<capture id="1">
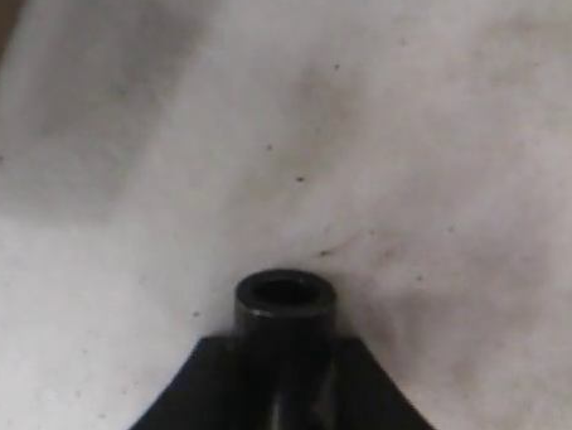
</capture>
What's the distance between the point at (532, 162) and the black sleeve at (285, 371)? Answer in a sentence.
distance from the point at (532, 162) to the black sleeve at (285, 371) is roughly 54 mm

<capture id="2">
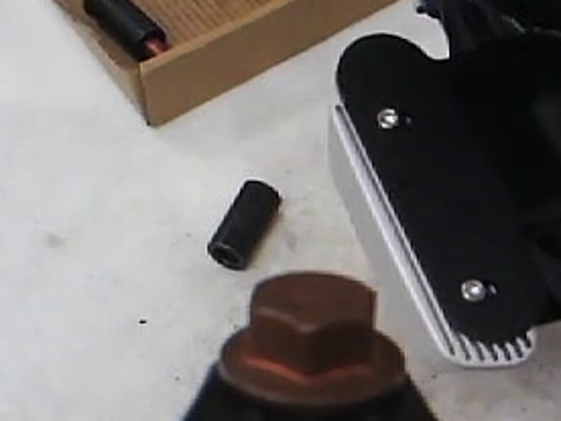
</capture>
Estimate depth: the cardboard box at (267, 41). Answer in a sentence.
The cardboard box at (267, 41) is at a depth of 440 mm.

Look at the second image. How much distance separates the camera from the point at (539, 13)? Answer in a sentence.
The distance from the camera to the point at (539, 13) is 201 mm.

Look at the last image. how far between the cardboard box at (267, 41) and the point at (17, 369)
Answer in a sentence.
The point at (17, 369) lies at a distance from the cardboard box at (267, 41) of about 173 mm.

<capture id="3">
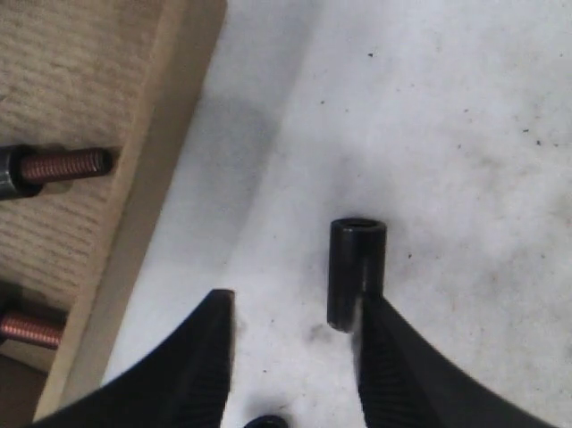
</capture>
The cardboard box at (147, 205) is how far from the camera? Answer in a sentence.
In camera coordinates, the cardboard box at (147, 205) has a depth of 132 mm.

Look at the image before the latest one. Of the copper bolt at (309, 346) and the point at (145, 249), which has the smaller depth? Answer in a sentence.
The copper bolt at (309, 346) and the point at (145, 249) differ in depth, and the closer of them is the copper bolt at (309, 346).

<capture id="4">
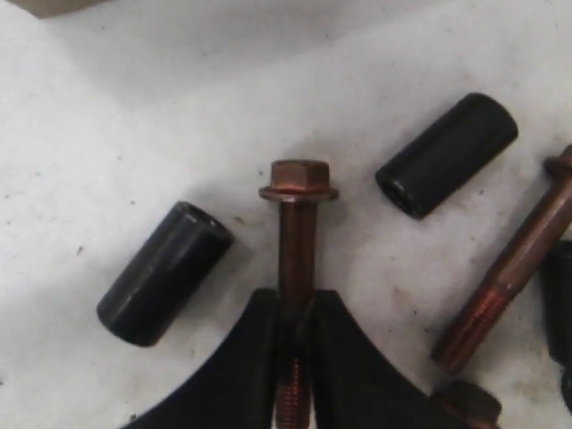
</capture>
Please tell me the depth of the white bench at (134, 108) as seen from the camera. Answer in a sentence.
The camera is separated from the white bench at (134, 108) by 113 mm.

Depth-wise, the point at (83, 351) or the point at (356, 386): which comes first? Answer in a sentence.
Between the point at (83, 351) and the point at (356, 386), the lens is nearest to the point at (356, 386).

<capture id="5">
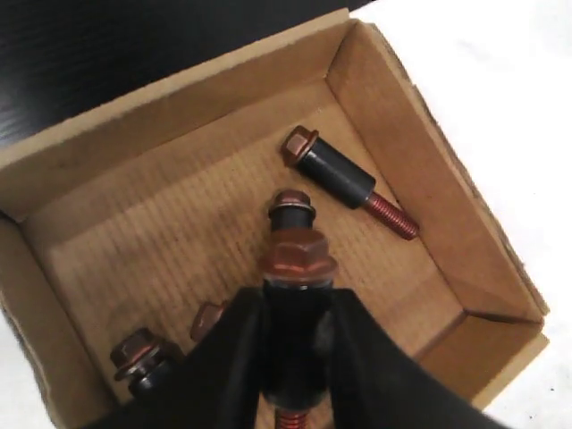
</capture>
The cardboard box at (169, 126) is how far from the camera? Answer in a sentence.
As far as I can tell, the cardboard box at (169, 126) is 177 mm from the camera.

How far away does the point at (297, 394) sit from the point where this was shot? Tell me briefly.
The point at (297, 394) is at a depth of 105 mm.

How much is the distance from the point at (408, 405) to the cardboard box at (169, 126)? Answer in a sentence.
Going straight from the point at (408, 405) to the cardboard box at (169, 126) covers 141 mm.

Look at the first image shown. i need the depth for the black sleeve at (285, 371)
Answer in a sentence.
The estimated depth of the black sleeve at (285, 371) from the camera is 105 mm.

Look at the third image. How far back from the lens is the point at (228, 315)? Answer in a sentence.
The range from the camera to the point at (228, 315) is 102 mm.

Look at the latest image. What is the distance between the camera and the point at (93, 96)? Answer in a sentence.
Along the camera's viewing axis, the point at (93, 96) is 186 mm out.

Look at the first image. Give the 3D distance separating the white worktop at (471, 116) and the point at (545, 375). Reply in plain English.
Straight-line distance, the white worktop at (471, 116) to the point at (545, 375): 53 mm.

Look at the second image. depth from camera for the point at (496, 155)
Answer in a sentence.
The distance from the camera to the point at (496, 155) is 234 mm.

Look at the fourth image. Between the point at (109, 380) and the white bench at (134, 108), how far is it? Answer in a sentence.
The vector from the white bench at (134, 108) to the point at (109, 380) has a length of 73 mm.

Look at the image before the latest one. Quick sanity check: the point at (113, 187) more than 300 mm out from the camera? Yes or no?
no

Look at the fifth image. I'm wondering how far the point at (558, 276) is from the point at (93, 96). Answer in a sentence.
distance from the point at (93, 96) to the point at (558, 276) is roughly 242 mm

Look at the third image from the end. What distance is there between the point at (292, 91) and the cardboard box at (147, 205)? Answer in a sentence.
The vector from the point at (292, 91) to the cardboard box at (147, 205) has a length of 57 mm.

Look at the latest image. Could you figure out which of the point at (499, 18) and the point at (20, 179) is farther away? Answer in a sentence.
Between the point at (20, 179) and the point at (499, 18), the one that lies farther from the camera is the point at (499, 18).

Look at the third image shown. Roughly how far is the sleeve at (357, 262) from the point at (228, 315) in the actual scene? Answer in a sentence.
The vector from the sleeve at (357, 262) to the point at (228, 315) has a length of 48 mm.

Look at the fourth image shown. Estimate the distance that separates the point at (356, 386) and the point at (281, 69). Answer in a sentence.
The direct distance between the point at (356, 386) and the point at (281, 69) works out to 79 mm.

